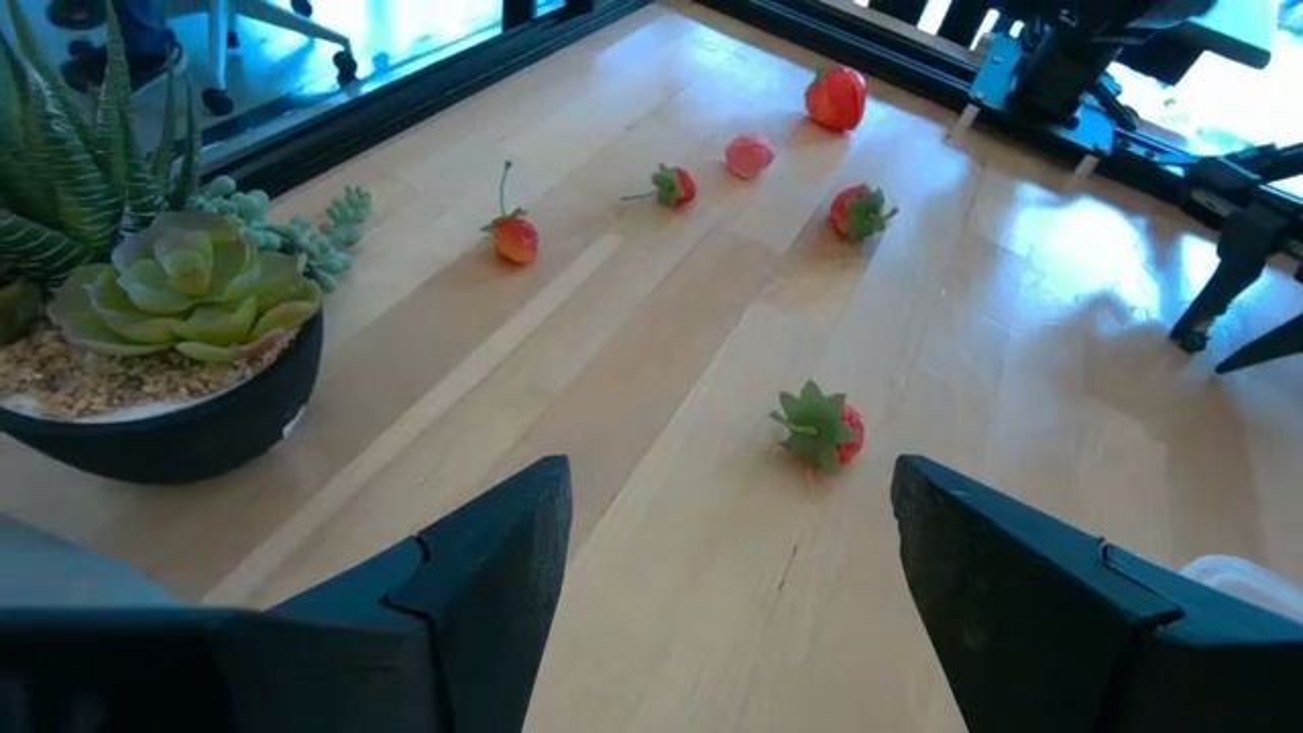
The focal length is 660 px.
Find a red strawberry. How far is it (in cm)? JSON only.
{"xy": [862, 216], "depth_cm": 41.5}
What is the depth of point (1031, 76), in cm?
55.2
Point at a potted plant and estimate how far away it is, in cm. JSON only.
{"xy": [159, 288], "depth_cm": 20.0}
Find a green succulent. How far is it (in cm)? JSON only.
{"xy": [200, 296], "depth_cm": 20.4}
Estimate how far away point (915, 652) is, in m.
0.26
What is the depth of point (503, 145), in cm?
42.3
